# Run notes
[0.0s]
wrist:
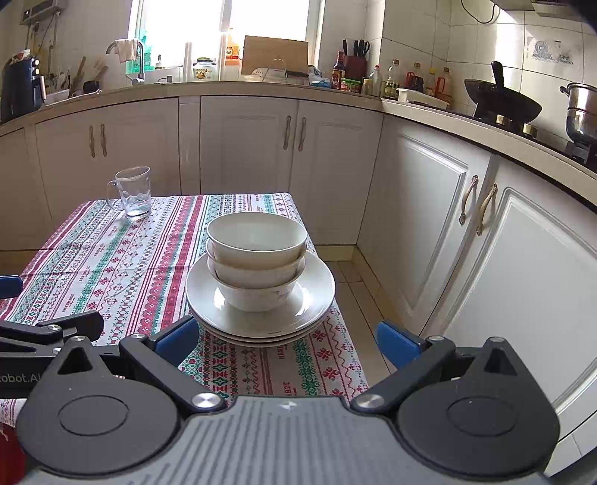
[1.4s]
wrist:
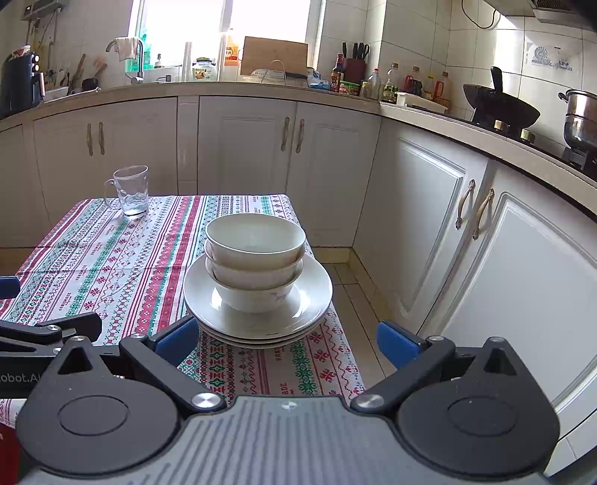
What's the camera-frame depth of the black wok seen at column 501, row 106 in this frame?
23.1 inches
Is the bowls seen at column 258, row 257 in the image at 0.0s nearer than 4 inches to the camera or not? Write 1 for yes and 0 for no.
0
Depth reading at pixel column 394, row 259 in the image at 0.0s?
41.4 inches
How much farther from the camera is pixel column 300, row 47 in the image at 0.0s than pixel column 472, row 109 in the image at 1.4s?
7.6 inches
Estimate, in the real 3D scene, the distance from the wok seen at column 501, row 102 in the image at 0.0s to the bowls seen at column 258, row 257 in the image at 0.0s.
35.7 inches
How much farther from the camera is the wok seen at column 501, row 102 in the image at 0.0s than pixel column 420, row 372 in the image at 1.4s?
20.2 inches
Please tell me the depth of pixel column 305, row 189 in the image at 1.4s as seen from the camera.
47.1 inches
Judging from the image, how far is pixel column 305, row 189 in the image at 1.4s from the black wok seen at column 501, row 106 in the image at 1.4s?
34.3 inches
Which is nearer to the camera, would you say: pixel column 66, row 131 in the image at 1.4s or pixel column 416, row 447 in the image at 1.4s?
Pixel column 416, row 447 in the image at 1.4s
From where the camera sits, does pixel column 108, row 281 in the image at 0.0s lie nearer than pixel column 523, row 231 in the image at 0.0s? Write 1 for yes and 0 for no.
1
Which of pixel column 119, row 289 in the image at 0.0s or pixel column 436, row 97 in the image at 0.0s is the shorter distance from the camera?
Pixel column 119, row 289 in the image at 0.0s
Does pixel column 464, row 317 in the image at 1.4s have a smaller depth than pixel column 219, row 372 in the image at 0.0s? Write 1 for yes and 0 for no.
0
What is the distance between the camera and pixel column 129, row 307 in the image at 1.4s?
12.9 inches
